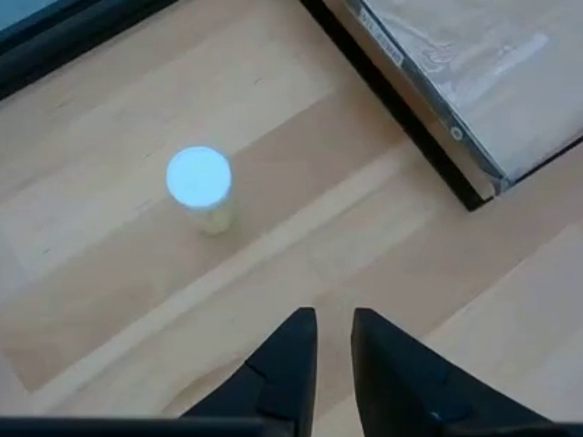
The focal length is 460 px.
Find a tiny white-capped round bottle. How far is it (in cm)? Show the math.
Pixel: (198, 171)
Edge pixels: (169, 192), (230, 189)
Span in pixels = sqrt((230 - 169)**2 + (192 - 189)**2) = 61 px
Real span ~ 2.5 cm
Distance from the camera = focal length * real span / span in pixels = 460 * 2.5 / 61 = 18.9 cm
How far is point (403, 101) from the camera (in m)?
0.265
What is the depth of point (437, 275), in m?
0.249
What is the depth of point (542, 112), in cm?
22.0
